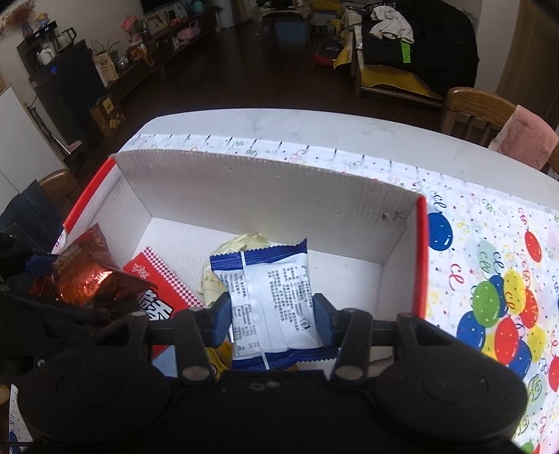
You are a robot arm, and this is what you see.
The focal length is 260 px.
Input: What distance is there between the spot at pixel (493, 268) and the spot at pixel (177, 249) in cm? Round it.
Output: 37 cm.
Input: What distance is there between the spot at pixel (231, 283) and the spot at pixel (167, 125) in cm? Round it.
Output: 39 cm.
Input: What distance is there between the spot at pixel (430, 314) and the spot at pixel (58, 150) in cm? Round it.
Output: 239 cm.
